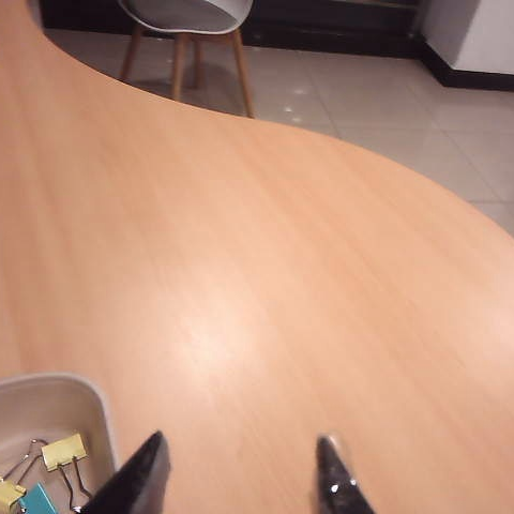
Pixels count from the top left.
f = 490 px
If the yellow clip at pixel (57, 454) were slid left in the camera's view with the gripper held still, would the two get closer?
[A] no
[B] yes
[A] no
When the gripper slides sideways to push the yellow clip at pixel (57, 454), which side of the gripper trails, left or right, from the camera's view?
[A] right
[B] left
[A] right
